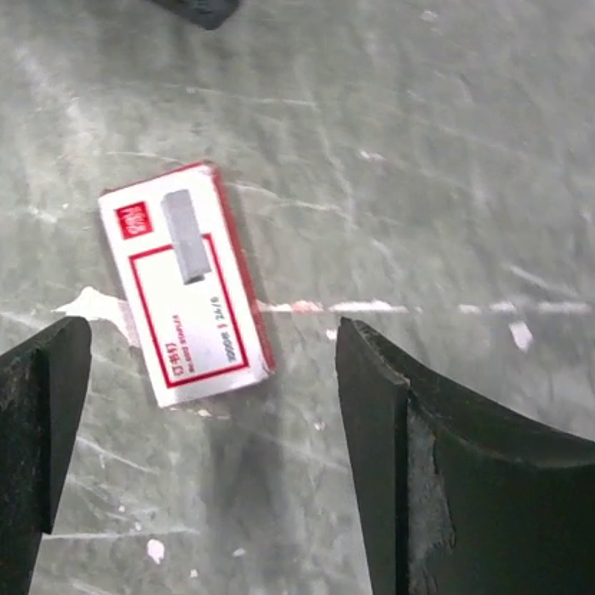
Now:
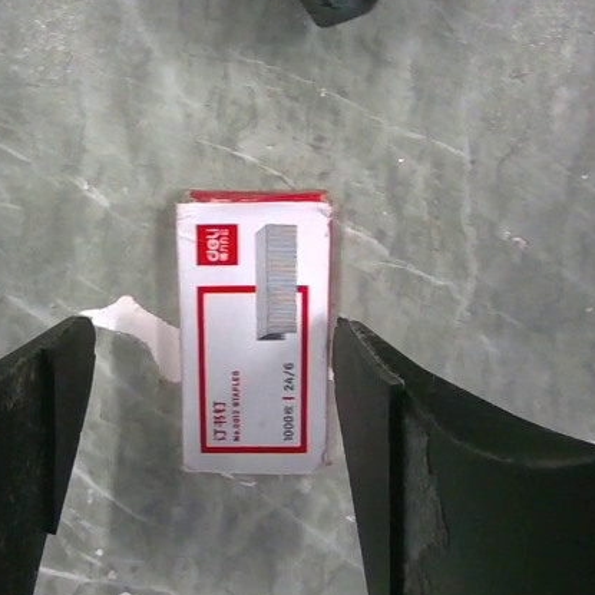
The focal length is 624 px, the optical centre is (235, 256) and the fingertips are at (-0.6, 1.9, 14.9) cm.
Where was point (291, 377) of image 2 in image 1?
[219, 308]
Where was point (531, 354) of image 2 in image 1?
[419, 245]
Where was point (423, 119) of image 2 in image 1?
[271, 87]
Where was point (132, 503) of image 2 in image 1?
[136, 459]
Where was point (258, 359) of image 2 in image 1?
[189, 300]
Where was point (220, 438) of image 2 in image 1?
[178, 372]
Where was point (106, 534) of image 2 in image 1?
[123, 491]
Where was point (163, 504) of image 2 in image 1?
[161, 453]
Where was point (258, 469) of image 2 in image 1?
[217, 390]
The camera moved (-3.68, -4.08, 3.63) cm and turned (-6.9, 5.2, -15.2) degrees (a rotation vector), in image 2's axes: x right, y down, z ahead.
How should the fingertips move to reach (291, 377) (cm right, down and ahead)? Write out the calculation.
Match in image 1: (219, 308)
Lens distortion: small
Corrected for the turn = (219, 308) rotated by (6.9, -5.2, 15.2) degrees = (160, 220)
Disparity in y = 220 − 377 = -157 px
Pixels from centre = 220 − 256 = -36 px
Depth = (focal length × move down − pixels from centre × move ahead) / disparity = (624 × (-4.08) − (-36) × 3.63) / (-157) = (-2545.92 − (-130.68)) / (-157) = -2415.24 / (-157) = 15.4 cm
Right of the camera = (x − centre x) × depth / focal length = (291 − 235) × 15.4 / 624 = 1.4 cm
Down from the camera = (y − centre y) × depth / focal length = (377 − 256) × 15.4 / 624 = 3.0 cm
Offset = (right, down, depth) − fingertips = (1.4, 3.0, 15.4) − (-0.6, 1.9, 14.9) = (2.0, 1.1, 0.5) cm
Would closing now pinch that exact spot? maybe
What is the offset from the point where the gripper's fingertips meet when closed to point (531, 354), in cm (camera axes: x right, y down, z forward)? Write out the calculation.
Match in image 1: (419, 245)
Lens distortion: small
Corrected for the turn = (419, 245) rotated by (6.9, -5.2, 15.2) degrees = (367, 212)
Disparity in x = 367 − 531 = -164 px
Pixels from centre = 367 − 235 = 132 px
Depth = (focal length × move right − pixels from centre × move ahead) / disparity = (624 × (-3.68) − 132 × 3.63) / (-164) = (-2296.32 − 479.16) / (-164) = -2775.48 / (-164) = 16.9 cm
Right of the camera = (x − centre x) × depth / focal length = (531 − 235) × 16.9 / 624 = 8.0 cm
Down from the camera = (y − centre y) × depth / focal length = (354 − 256) × 16.9 / 624 = 2.7 cm
Offset = (right, down, depth) − fingertips = (8.0, 2.7, 16.9) − (-0.6, 1.9, 14.9) = (8.6, 0.8, 2.0) cm
Would closing now pinch that exact spot? no
